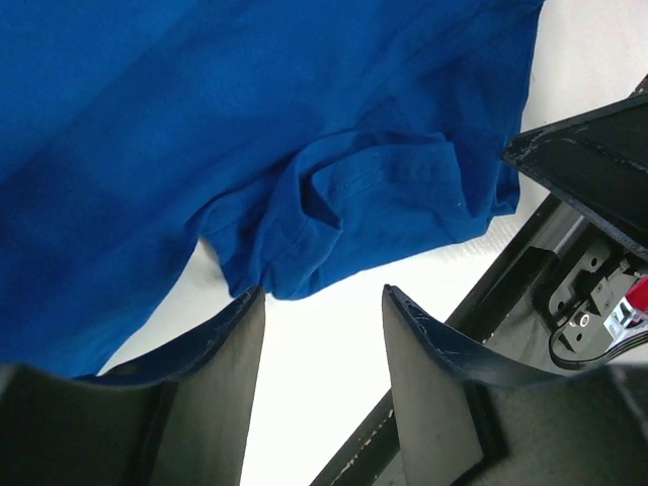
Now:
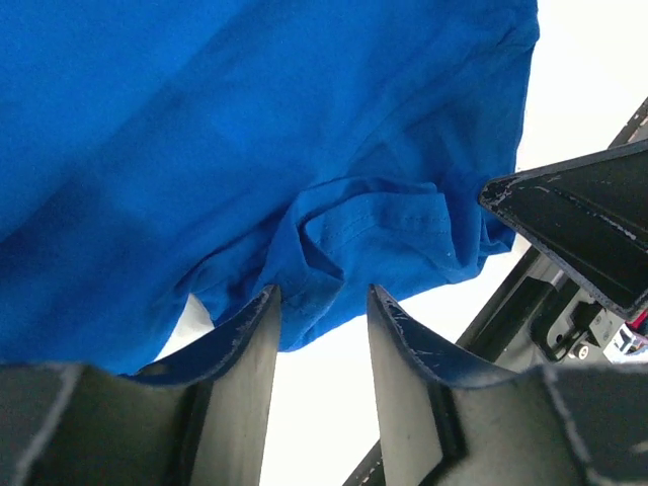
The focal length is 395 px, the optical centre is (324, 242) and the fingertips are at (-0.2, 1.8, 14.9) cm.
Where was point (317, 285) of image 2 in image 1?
[314, 233]
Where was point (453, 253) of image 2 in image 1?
[463, 203]
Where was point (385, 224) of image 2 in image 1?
[394, 178]
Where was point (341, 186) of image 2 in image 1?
[349, 138]
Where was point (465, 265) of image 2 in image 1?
[474, 217]
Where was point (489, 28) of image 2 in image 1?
out of view
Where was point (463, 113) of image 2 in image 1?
[471, 69]
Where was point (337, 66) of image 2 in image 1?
[348, 15]
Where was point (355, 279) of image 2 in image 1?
[362, 232]
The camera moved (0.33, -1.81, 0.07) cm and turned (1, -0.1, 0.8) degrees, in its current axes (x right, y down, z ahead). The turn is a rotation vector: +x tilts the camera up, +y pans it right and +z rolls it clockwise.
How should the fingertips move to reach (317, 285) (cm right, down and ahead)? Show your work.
Same point in image 1: (314, 233)
Lens distortion: small
With the camera's turn undone = (314, 233) rotated by (-1, 0.1, -0.8) degrees = (315, 240)
Disparity in y = 240 - 285 = -45 px
Pixels from centre = 240 - 242 = -2 px
Depth = (focal length × move down - pixels from centre × move ahead) / disparity = (395 × (-1.81) - (-2) × 0.07) / (-45) = (-714.95 - (-0.14)) / (-45) = -714.81 / (-45) = 15.9 cm
Right of the camera = (x - centre x) × depth / focal length = (317 - 324) × 15.9 / 395 = -0.3 cm
Down from the camera = (y - centre y) × depth / focal length = (285 - 242) × 15.9 / 395 = 1.7 cm
From the fingertips = (right, down, depth) - fingertips = (-0.3, 1.7, 15.9) - (-0.2, 1.8, 14.9) = (-0.1, -0.1, 1.0) cm
Is that point where the fingertips would close? maybe
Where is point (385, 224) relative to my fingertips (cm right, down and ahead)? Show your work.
Same point in image 1: (394, 178)
Lens distortion: small
With the camera's turn undone = (394, 178) rotated by (-1, 0.1, -0.8) degrees = (394, 184)
Disparity in y = 184 - 224 = -40 px
Pixels from centre = 184 - 242 = -58 px
Depth = (focal length × move down - pixels from centre × move ahead) / disparity = (395 × (-1.81) - (-58) × 0.07) / (-40) = (-714.95 - (-4.06)) / (-40) = -710.89 / (-40) = 17.8 cm
Right of the camera = (x - centre x) × depth / focal length = (385 - 324) × 17.8 / 395 = 2.7 cm
Down from the camera = (y - centre y) × depth / focal length = (224 - 242) × 17.8 / 395 = -0.8 cm
From the fingertips = (right, down, depth) - fingertips = (2.7, -0.8, 17.8) - (-0.2, 1.8, 14.9) = (2.9, -2.6, 2.9) cm
Is that point where the fingertips would close? no
